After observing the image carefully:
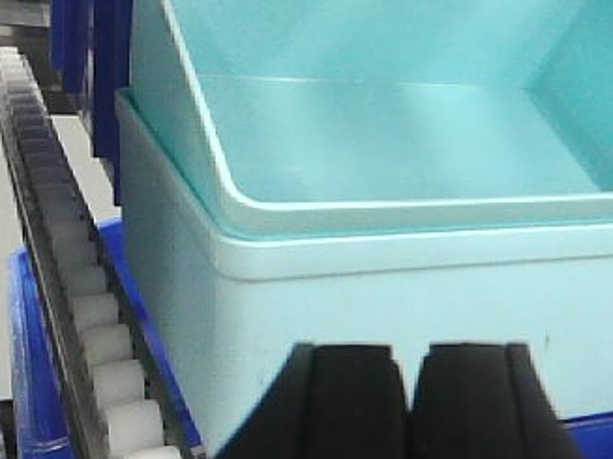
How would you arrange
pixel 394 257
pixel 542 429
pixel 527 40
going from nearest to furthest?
pixel 542 429 → pixel 394 257 → pixel 527 40

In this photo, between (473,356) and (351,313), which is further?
(351,313)

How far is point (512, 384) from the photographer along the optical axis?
0.106 m

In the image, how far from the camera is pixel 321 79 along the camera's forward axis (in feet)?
1.877

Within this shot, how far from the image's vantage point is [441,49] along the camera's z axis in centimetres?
59.1

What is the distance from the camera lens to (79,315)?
0.498m

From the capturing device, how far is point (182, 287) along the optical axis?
1.291ft

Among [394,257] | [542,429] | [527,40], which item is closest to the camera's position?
[542,429]

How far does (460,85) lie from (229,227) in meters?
0.312

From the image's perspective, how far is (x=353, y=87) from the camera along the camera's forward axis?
57.7 cm

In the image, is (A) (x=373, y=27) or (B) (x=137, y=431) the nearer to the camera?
(B) (x=137, y=431)

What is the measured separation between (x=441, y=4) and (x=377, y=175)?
0.427 ft

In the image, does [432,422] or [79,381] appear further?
[79,381]

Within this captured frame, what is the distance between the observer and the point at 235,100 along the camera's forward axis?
536 millimetres

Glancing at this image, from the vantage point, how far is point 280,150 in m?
0.513

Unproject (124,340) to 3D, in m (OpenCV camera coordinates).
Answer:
(-0.089, 0.054, 0.480)

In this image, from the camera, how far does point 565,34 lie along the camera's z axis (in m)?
0.613

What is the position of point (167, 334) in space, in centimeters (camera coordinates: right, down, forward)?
(-6.0, 4.5, 42.0)

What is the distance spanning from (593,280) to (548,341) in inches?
1.35

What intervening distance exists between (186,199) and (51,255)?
0.693ft

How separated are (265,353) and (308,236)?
4.9cm

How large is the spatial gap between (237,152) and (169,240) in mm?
111

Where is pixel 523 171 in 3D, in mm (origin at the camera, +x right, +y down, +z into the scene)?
(134, -35, 560)
